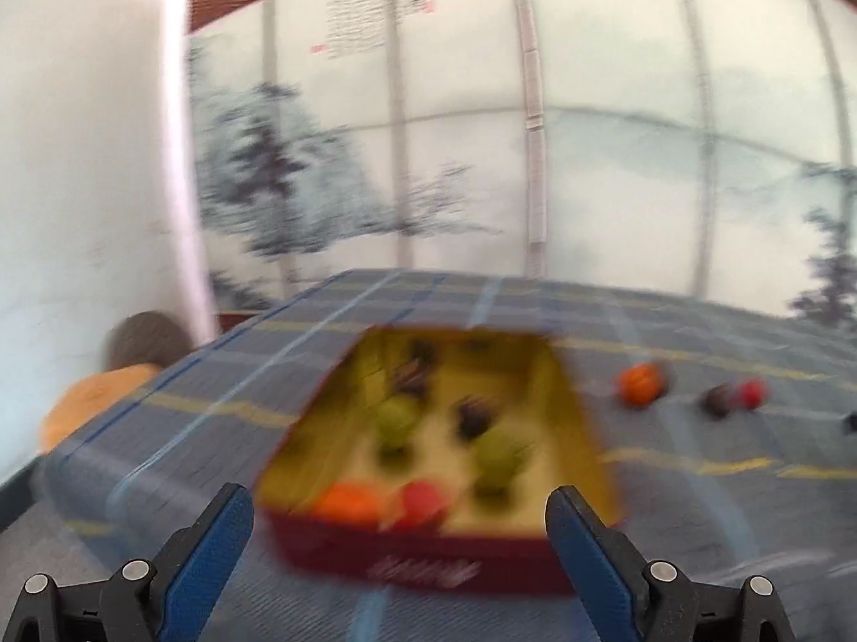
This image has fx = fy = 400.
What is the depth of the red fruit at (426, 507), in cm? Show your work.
Actual span ≈ 2.5 cm
Edges: (400, 503), (448, 512)
Span in the image = sqrt((448 - 400)^2 + (512 - 503)^2) = 49 px
Distance = focal length * actual span / span in the image = 400 * 2.5 / 49 = 20.4 cm
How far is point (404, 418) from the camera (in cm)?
26.6
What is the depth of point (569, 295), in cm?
62.7
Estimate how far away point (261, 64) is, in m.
1.099
